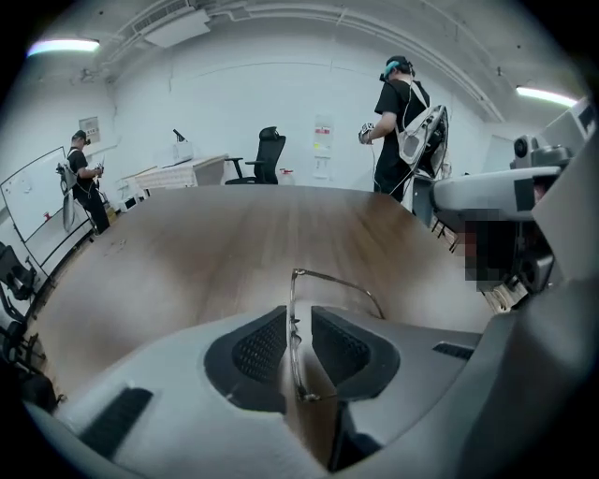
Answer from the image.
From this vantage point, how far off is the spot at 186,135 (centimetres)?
166.8 centimetres

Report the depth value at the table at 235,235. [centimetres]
30.9 centimetres

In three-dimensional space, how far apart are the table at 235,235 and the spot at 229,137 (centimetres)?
232.3 centimetres

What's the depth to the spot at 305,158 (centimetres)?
198.5 centimetres

